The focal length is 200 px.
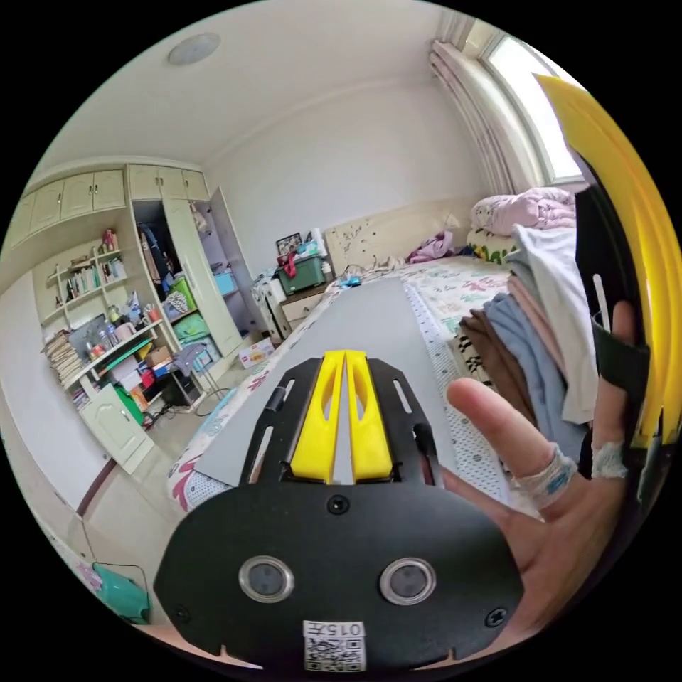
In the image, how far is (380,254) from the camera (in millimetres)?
2507

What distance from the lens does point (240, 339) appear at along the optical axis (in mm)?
3182

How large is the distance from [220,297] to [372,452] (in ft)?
11.492

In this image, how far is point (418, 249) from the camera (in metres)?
2.280

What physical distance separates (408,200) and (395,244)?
0.670 metres

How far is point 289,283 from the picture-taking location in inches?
104.39

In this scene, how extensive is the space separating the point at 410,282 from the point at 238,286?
118.22 inches

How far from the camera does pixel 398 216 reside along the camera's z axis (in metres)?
2.316

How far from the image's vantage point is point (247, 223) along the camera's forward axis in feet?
8.840

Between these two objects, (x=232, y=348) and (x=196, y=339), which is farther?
(x=232, y=348)

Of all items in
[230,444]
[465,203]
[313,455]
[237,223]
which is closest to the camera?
[313,455]

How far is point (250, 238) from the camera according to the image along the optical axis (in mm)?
2796

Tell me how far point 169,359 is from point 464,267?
129.47 inches

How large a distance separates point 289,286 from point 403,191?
6.775ft

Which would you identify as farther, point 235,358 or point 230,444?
point 235,358

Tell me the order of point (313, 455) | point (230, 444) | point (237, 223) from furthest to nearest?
1. point (237, 223)
2. point (230, 444)
3. point (313, 455)

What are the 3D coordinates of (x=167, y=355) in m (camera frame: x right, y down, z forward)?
(-2.206, 0.159, 1.966)

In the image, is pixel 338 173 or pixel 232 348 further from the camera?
pixel 232 348

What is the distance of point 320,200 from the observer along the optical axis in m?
2.420

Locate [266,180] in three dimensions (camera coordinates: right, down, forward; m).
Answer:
(-1.147, -2.468, 2.360)

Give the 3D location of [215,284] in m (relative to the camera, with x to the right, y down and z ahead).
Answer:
(-2.025, -0.932, 2.801)

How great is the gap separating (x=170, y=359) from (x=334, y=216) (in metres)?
2.865

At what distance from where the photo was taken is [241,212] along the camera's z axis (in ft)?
8.625
